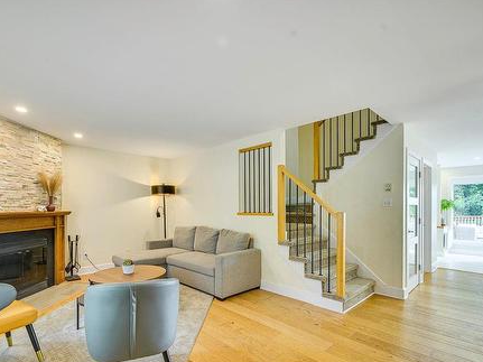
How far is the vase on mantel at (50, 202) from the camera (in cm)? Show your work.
Edges: (50, 195), (50, 211)
True size ≈ 26.8 cm
Size in the image = 211 - 195 = 16 px
Focal length ≈ 260 px
Distance = focal length · true size / size in the image = 260 · 26.8 / 16 = 435.5 cm
